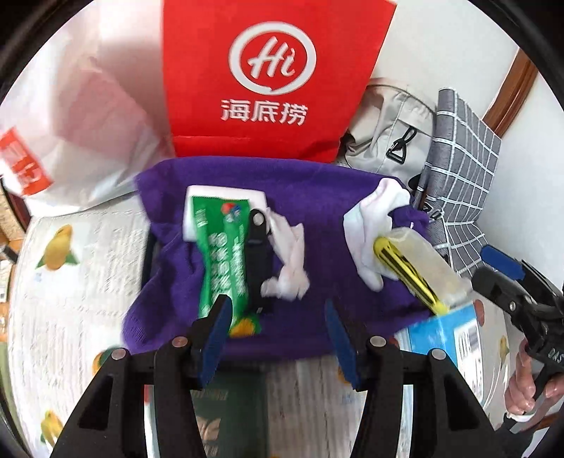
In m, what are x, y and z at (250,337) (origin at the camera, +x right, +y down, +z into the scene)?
(-0.025, 0.081, 0.176)

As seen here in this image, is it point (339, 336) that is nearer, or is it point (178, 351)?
point (178, 351)

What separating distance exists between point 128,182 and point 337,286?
27.0 cm

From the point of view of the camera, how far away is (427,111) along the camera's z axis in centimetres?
21.6

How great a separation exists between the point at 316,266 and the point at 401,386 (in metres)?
0.179

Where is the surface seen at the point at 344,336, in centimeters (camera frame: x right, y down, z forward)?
(2.8, 3.9, 8.4)

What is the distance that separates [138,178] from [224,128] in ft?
0.373

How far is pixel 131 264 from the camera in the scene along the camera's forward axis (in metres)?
0.189

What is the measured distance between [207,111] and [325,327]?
0.859 feet

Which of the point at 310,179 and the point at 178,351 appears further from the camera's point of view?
the point at 310,179

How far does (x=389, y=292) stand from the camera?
0.225 meters

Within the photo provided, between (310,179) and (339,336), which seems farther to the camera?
(310,179)

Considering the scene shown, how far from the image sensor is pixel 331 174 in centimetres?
27.0

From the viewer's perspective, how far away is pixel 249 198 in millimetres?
209

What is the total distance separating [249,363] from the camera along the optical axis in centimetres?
16.5

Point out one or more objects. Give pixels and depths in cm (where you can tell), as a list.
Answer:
- green packet [219, 260]: 17.7 cm
- dark booklet [228, 406]
- white sock [369, 226]: 20.9 cm
- white plastic bag [81, 133]
- blue box [440, 334]: 15.8 cm
- purple cloth [282, 341]

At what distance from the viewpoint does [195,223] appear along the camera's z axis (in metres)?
0.172

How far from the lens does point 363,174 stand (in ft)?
0.916
